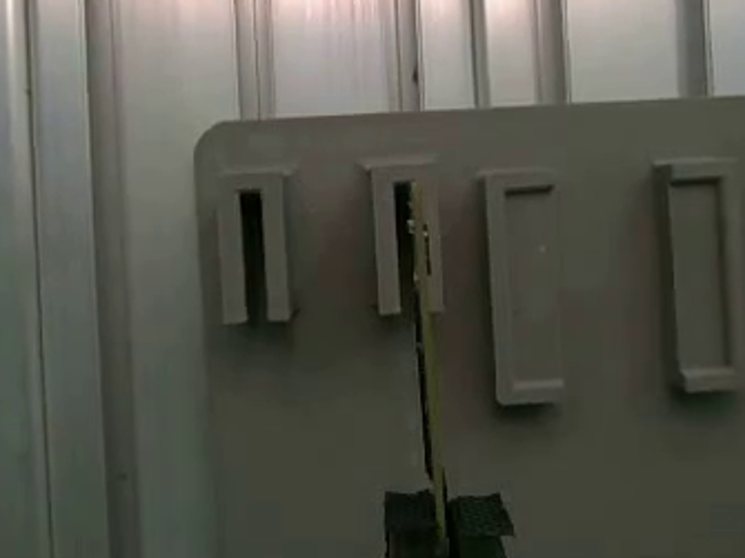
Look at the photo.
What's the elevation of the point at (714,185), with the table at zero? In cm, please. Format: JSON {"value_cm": 1.5}
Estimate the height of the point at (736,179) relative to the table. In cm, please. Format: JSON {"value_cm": 1.7}
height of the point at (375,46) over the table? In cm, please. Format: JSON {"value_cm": 0.0}
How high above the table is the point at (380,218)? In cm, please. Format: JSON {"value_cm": 1.5}
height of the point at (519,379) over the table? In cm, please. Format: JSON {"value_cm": 1.5}
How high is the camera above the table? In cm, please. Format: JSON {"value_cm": 23.6}
